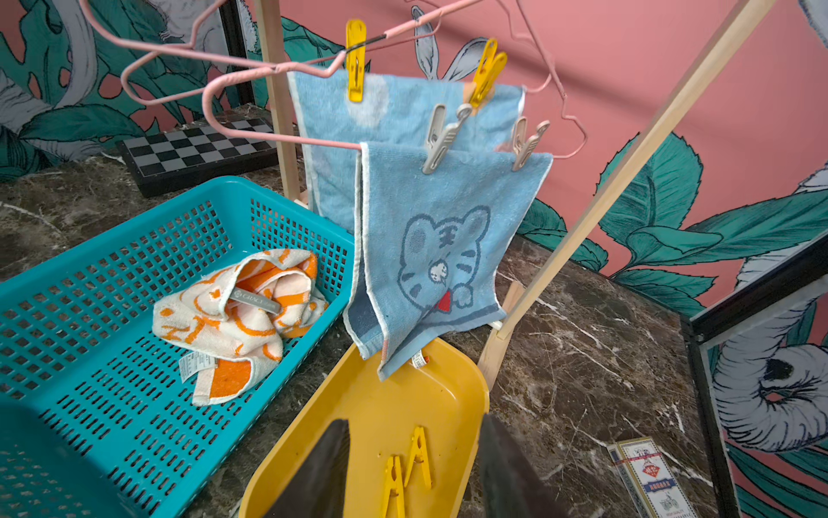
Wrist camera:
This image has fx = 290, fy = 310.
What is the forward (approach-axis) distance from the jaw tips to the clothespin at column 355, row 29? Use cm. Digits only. 23.9
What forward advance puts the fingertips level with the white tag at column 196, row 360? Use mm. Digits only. 189
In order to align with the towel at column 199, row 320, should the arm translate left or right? left
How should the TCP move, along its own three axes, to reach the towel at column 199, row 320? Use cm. left by 25.5; down by 12.2; forward by 22.0
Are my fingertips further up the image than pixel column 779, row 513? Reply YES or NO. YES
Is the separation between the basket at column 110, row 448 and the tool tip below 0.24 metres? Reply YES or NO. NO
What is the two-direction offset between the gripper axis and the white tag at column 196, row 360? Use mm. left by 249; down by 152
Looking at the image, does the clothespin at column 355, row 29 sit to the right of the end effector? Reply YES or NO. NO
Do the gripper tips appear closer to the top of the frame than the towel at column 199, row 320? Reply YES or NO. NO
